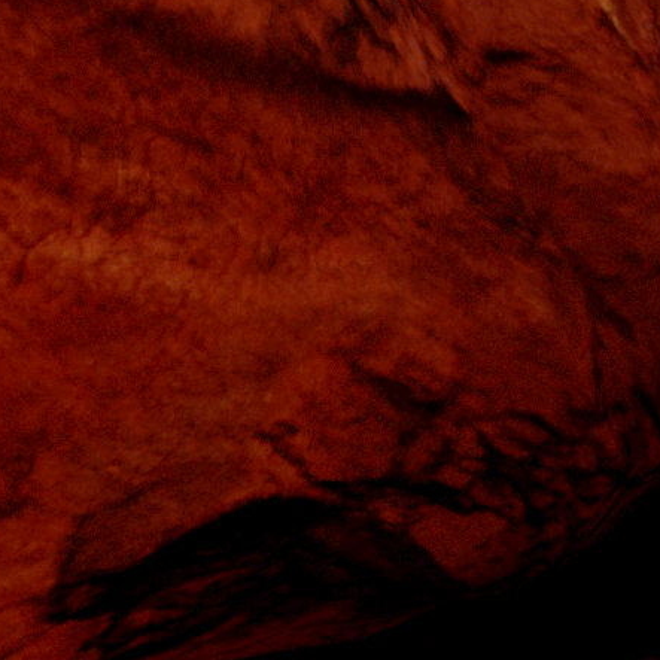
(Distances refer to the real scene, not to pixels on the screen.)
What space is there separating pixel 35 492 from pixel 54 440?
28 cm

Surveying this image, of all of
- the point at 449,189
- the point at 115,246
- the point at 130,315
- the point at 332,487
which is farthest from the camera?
the point at 332,487

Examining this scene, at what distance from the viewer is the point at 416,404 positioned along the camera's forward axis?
2780 millimetres

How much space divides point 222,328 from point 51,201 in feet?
2.57

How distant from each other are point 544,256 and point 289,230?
75.1 inches

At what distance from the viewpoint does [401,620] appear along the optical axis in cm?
454

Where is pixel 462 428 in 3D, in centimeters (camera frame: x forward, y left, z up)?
(303, -80, -60)

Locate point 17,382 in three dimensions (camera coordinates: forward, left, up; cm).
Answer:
(149, 103, -17)

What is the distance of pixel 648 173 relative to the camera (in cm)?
349

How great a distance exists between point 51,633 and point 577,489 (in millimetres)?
3378

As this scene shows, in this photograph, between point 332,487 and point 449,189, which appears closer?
point 449,189

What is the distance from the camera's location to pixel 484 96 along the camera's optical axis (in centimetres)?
311

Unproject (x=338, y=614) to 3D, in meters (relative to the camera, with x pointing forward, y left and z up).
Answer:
(3.63, -0.05, -2.10)

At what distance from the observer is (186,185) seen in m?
1.59

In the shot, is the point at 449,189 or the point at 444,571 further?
the point at 444,571

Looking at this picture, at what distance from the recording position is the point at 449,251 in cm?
268

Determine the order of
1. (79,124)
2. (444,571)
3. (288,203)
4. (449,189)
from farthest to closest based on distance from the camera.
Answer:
(444,571) > (449,189) > (288,203) > (79,124)

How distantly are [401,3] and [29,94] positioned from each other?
6.71 feet

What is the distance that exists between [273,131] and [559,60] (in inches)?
102

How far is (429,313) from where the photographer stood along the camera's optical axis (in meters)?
2.51

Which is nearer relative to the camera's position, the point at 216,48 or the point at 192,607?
the point at 216,48

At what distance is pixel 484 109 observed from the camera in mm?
3101

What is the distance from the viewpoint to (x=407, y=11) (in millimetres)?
2531
